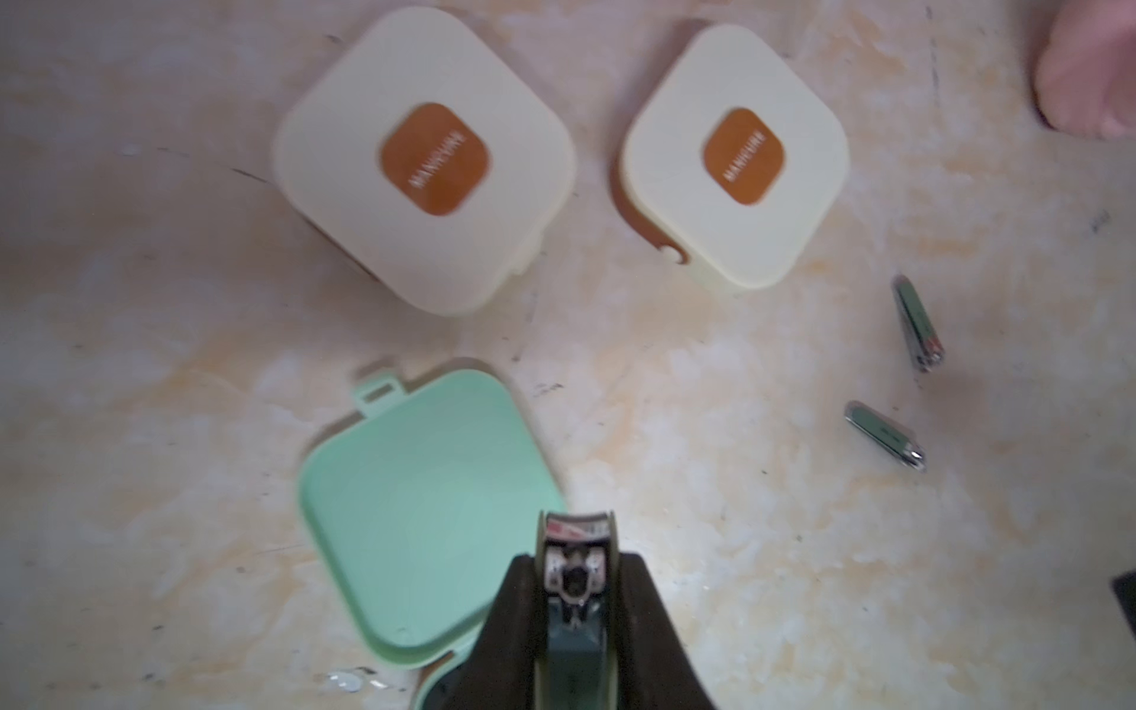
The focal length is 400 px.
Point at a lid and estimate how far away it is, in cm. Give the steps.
Position in the image: (423, 156)
Endpoints: (347, 251), (516, 76)
Span in pixels = sqrt((516 - 347)**2 + (251 - 76)**2) = 243 px
True span ~ 10.2 cm
Distance = focal length * true span / span in pixels = 400 * 10.2 / 243 = 16.8 cm
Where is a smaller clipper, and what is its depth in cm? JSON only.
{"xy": [885, 432], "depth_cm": 24.2}
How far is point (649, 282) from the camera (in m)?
0.218
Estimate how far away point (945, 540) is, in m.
0.257
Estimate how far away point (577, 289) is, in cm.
21.0
